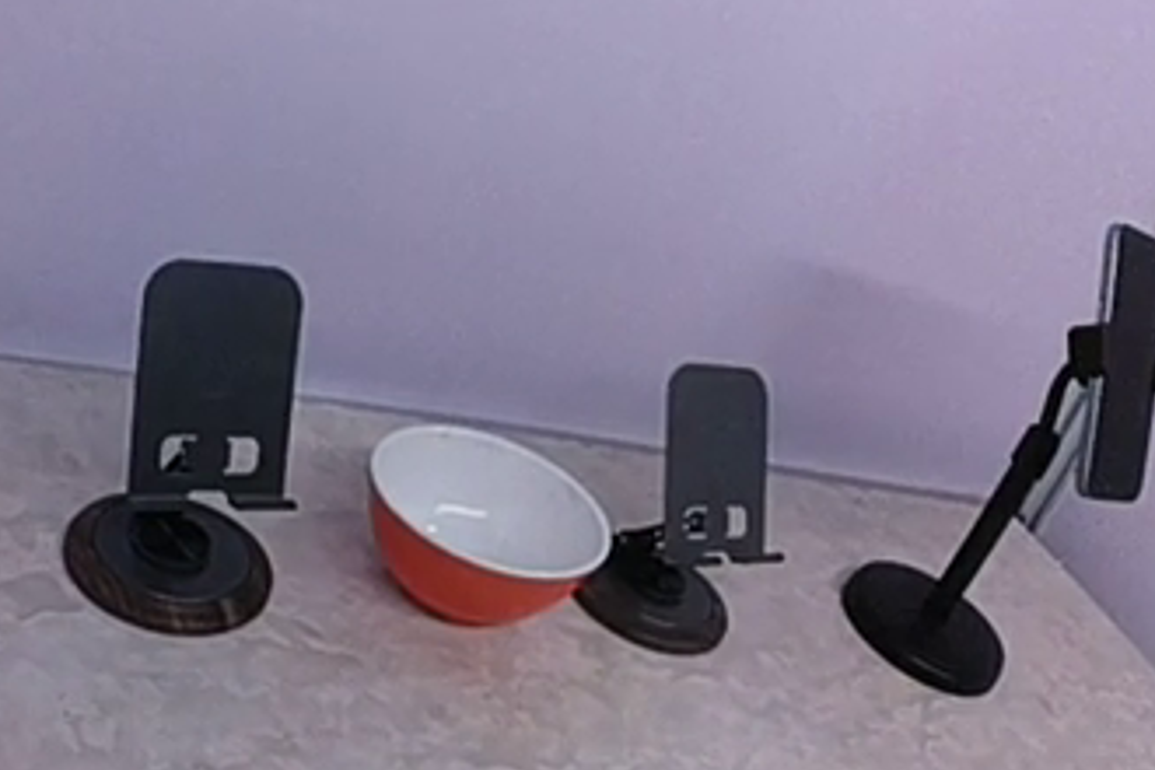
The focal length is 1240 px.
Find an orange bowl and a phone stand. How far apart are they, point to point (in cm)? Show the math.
Orange bowl: at (519, 519), depth: about 61.0 cm
Phone stand: at (162, 561), depth: about 52.2 cm
Difference across the image: about 16.0 cm
Depth difference = 61.0 - 52.2 = 8.8 cm
Straight-line distance = sqrt(difference across the image^2 + depth difference^2) = sqrt(16.0^2 + 8.8^2) = 18.3 cm
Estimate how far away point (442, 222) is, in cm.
69.5
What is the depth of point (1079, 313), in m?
0.89
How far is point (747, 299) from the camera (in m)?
0.79
